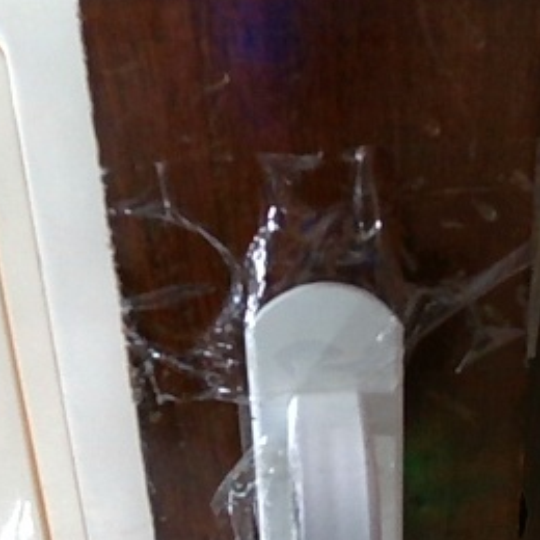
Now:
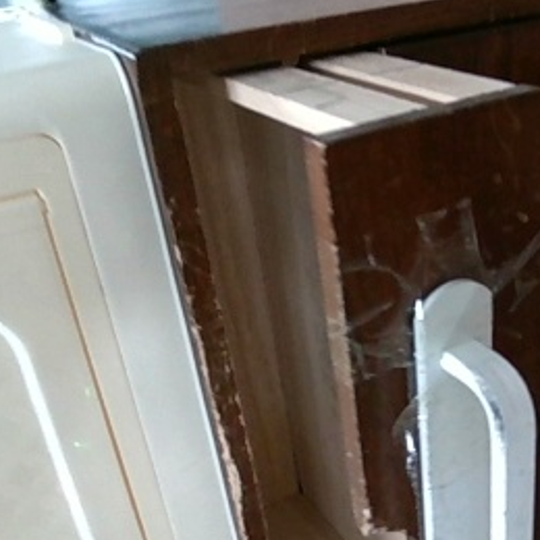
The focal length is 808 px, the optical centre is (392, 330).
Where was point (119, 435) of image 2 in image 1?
[42, 460]
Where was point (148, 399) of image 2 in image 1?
[85, 424]
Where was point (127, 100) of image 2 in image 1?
hidden
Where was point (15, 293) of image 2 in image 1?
out of view
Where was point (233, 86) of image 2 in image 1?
hidden
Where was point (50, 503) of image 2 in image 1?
out of view
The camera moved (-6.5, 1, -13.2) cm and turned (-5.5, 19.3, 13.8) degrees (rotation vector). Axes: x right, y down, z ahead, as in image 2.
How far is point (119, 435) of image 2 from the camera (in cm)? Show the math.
In image 1: (42, 460)
Lens distortion: small
With the camera's turn undone = (42, 460) rotated by (5.5, -19.3, -13.8) degrees = (-294, 536)
Parallax in x = -294 - 119 = -413 px
Pixels from centre = -294 - 392 = -686 px
Depth = (focal length * move right - pixels from centre * move ahead) / parallax = (808 * (-6.5) - (-686) * (-13.2)) / (-413) = (-5252 - 9055.2) / (-413) = -14307.2 / (-413) = 34.6 cm
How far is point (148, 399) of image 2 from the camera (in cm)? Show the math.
In image 1: (85, 424)
Lens distortion: small
With the camera's turn undone = (85, 424) rotated by (5.5, -19.3, -13.8) degrees = (-247, 479)
Parallax in x = -247 - 148 = -395 px
Pixels from centre = -247 - 392 = -639 px
Depth = (focal length * move right - pixels from centre * move ahead) / parallax = (808 * (-6.5) - (-639) * (-13.2)) / (-395) = (-5252 - 8434.8) / (-395) = -13686.8 / (-395) = 34.7 cm
